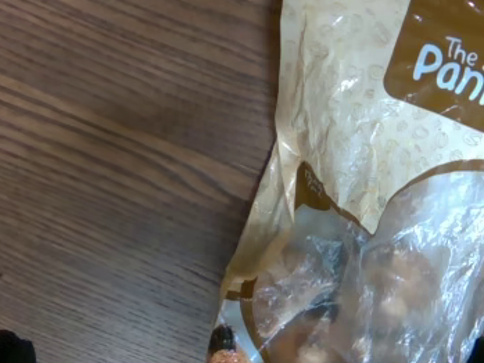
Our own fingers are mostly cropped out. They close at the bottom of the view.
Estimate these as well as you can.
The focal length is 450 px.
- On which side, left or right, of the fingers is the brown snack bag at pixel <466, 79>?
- Right.
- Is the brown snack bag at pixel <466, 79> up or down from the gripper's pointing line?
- Up.
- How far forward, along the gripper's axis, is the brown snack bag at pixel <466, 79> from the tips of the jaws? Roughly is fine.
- ~0.09 metres.
